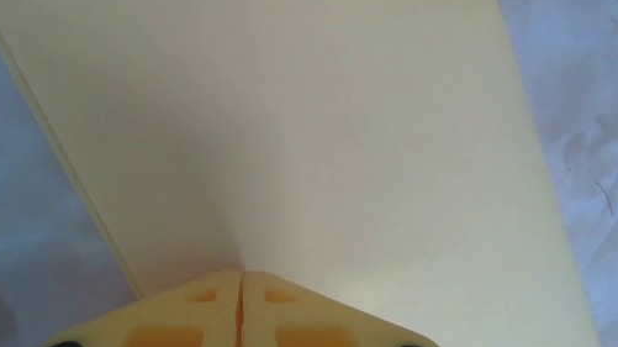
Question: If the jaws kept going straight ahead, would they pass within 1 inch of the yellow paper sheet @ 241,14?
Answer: No

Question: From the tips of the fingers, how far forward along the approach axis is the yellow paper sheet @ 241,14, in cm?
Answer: 1.7 centimetres

